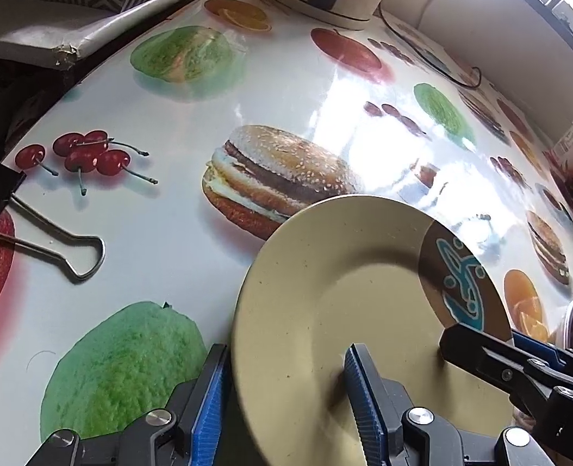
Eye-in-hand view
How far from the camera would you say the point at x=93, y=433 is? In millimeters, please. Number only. 94
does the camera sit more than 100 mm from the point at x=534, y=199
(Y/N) Y
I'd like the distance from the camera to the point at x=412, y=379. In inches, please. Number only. 5.0
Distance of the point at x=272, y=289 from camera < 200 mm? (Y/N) Y
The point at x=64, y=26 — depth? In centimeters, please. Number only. 20.3
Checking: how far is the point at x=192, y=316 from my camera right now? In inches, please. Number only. 5.2
